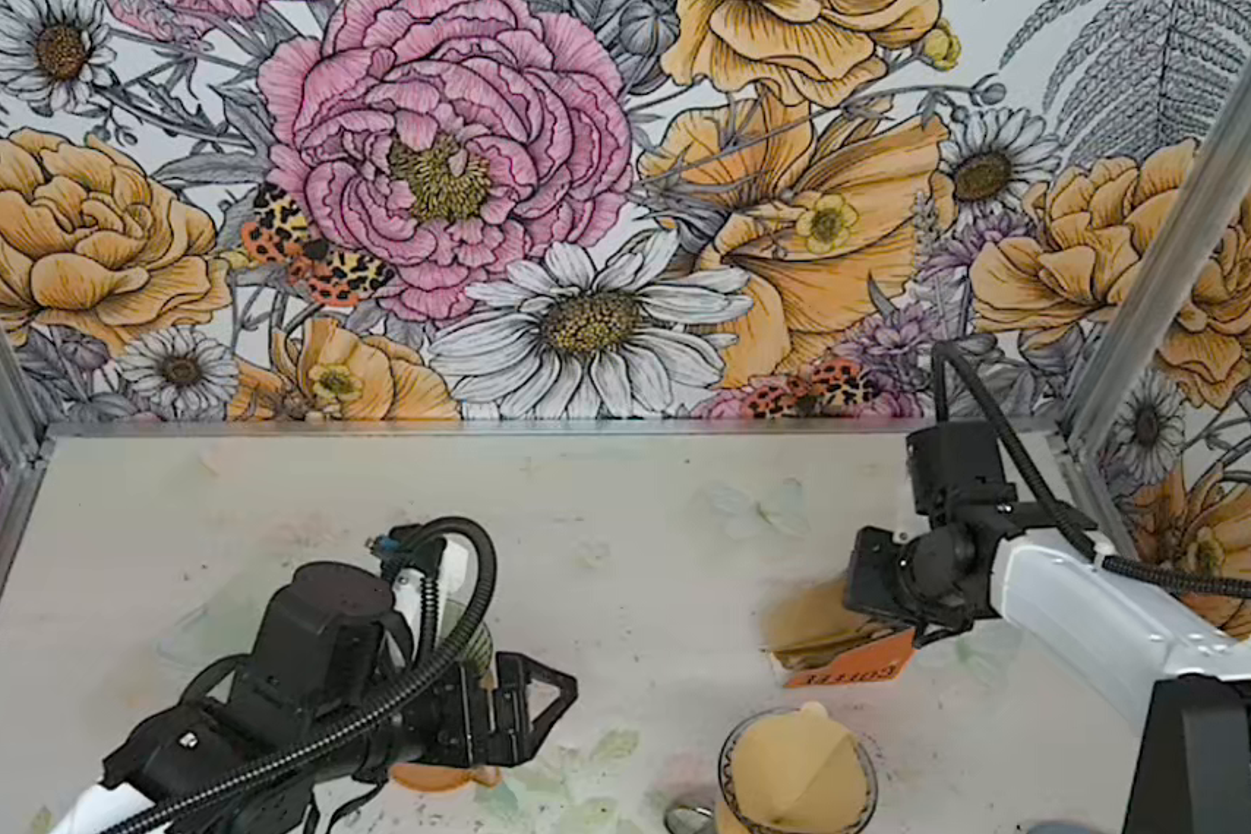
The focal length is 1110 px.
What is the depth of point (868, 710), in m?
1.011
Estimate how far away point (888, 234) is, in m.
1.102
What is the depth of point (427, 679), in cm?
53.1
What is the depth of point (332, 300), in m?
1.167
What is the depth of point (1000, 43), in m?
0.966
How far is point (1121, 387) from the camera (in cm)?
121.4
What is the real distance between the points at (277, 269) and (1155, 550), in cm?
95.9
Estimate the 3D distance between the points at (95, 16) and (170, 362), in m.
0.383
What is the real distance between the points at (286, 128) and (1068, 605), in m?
0.765
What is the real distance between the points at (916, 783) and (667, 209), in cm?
58.0
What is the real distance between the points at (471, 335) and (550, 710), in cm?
59.0
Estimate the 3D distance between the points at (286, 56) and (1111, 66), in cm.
72.2
